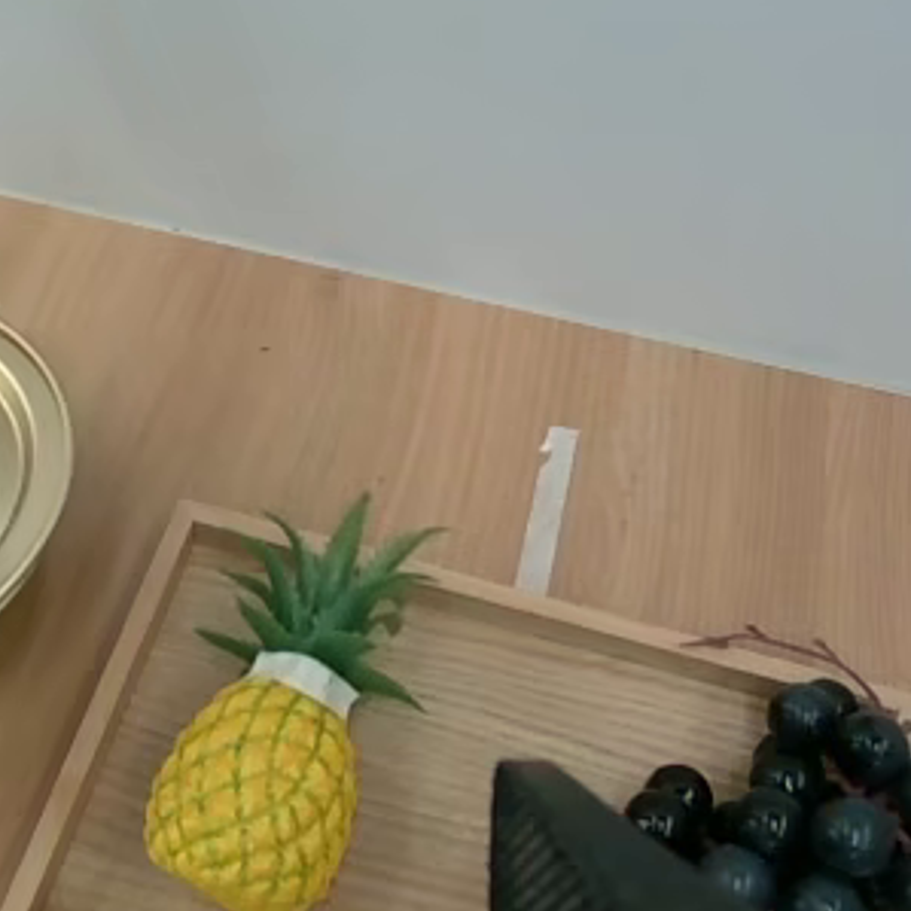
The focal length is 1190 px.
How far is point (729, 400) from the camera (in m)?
0.48
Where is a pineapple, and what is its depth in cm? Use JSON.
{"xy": [251, 808], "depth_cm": 32.0}
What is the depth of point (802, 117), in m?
0.40
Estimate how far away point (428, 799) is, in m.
0.38
